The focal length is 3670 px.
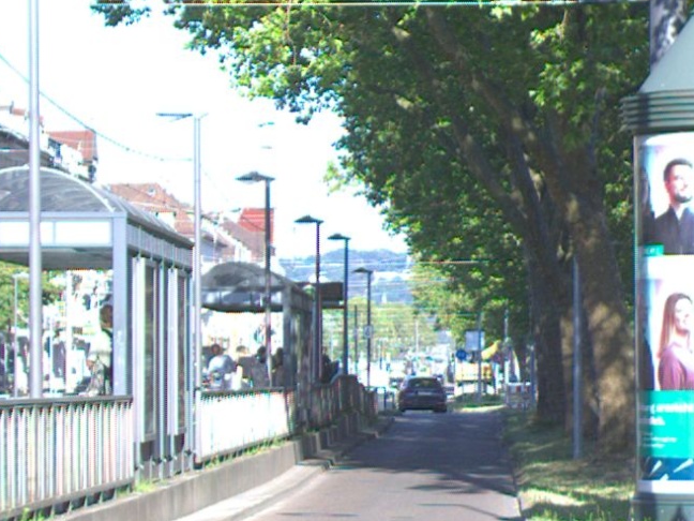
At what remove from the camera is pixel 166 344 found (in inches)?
1471

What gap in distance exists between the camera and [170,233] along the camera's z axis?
121 feet

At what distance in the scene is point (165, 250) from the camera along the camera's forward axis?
36.6 metres

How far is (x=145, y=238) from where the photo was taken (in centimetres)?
3604

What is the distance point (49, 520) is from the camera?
2706 centimetres

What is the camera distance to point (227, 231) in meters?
46.8

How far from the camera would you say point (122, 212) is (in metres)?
43.0

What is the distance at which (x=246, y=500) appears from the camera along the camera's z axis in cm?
4479
